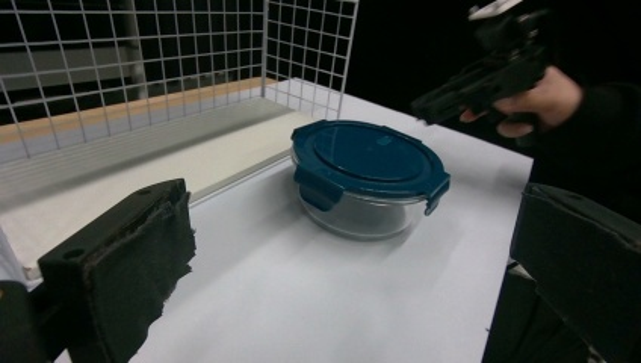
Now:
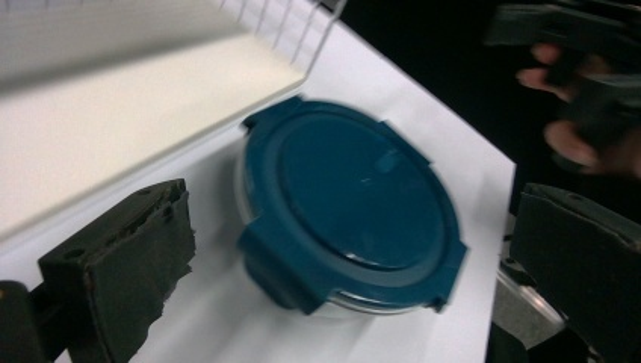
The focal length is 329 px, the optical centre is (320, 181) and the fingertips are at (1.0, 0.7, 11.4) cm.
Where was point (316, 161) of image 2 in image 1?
[336, 142]
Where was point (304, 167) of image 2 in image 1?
[328, 145]
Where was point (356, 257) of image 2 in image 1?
[364, 175]
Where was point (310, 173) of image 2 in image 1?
[332, 147]
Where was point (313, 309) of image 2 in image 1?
[338, 199]
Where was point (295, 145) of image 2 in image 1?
[322, 138]
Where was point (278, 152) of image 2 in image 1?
[313, 142]
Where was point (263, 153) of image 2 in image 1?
[304, 143]
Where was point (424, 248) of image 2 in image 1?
[413, 173]
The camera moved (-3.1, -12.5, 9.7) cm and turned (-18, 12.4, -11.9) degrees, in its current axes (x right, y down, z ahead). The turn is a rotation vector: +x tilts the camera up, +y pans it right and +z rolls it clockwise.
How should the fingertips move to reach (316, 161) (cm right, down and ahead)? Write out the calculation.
In image 1: (336, 142)
Lens distortion: small
With the camera's turn undone = (336, 142) rotated by (18, -12.4, 11.9) degrees = (283, 25)
Disparity in y = 25 - 161 = -136 px
Pixels from centre = 25 - 181 = -156 px
Depth = (focal length * move down - pixels from centre * move ahead) / disparity = (329 * (-12.5) - (-156) * 9.7) / (-136) = (-4112.5 - (-1513.2)) / (-136) = -2599.3 / (-136) = 19.1 cm
Right of the camera = (x - centre x) * depth / focal length = (316 - 320) * 19.1 / 329 = -0.2 cm
Down from the camera = (y - centre y) * depth / focal length = (161 - 181) * 19.1 / 329 = -1.2 cm
From the fingertips = (right, down, depth) - fingertips = (-0.2, -1.2, 19.1) - (1.0, 0.7, 11.4) = (-1.2, -1.9, 7.7) cm
Between the fingers? no
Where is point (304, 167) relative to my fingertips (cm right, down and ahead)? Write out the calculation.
In image 1: (328, 145)
Lens distortion: small
With the camera's turn undone = (328, 145) rotated by (18, -12.4, 11.9) degrees = (273, 27)
Disparity in y = 27 - 167 = -140 px
Pixels from centre = 27 - 181 = -154 px
Depth = (focal length * move down - pixels from centre * move ahead) / disparity = (329 * (-12.5) - (-154) * 9.7) / (-140) = (-4112.5 - (-1493.8)) / (-140) = -2618.7 / (-140) = 18.7 cm
Right of the camera = (x - centre x) * depth / focal length = (304 - 320) * 18.7 / 329 = -0.9 cm
Down from the camera = (y - centre y) * depth / focal length = (167 - 181) * 18.7 / 329 = -0.8 cm
From the fingertips = (right, down, depth) - fingertips = (-0.9, -0.8, 18.7) - (1.0, 0.7, 11.4) = (-1.9, -1.5, 7.3) cm
Between the fingers? no
